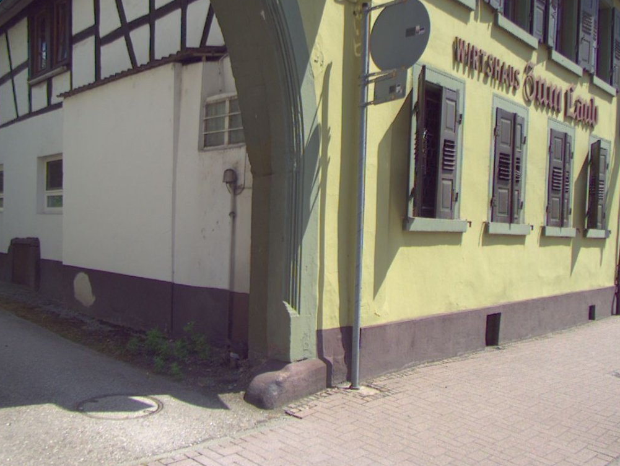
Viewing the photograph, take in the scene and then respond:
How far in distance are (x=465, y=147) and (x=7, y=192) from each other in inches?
345

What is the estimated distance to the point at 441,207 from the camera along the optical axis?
707 cm

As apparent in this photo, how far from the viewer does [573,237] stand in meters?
10.6

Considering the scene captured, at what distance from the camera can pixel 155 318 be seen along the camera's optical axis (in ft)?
23.6

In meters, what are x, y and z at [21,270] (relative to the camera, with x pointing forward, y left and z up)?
(10.91, 5.43, -0.68)

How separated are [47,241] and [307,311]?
662 centimetres

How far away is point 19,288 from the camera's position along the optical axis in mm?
10612

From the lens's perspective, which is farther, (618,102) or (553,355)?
(618,102)

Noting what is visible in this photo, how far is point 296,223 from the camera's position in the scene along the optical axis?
5.23 metres

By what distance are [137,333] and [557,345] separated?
5.36 m

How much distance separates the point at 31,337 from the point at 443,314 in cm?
464

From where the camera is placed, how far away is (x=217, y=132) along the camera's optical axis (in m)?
6.74

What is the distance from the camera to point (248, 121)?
543 cm

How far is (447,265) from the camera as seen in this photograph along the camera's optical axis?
718 cm

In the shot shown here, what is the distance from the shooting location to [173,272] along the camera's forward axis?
22.8 ft

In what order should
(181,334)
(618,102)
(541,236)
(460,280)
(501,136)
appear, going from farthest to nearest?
(618,102)
(541,236)
(501,136)
(460,280)
(181,334)

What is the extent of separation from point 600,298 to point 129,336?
8.54 m

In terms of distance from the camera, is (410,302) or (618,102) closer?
(410,302)

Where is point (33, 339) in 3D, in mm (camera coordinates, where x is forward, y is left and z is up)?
(6534, 3111, -1153)

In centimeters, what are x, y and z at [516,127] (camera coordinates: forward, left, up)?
(850, -260, 130)

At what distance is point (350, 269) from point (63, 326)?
389cm

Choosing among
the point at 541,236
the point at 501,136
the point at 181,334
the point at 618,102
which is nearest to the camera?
the point at 181,334

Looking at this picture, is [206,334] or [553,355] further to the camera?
[553,355]
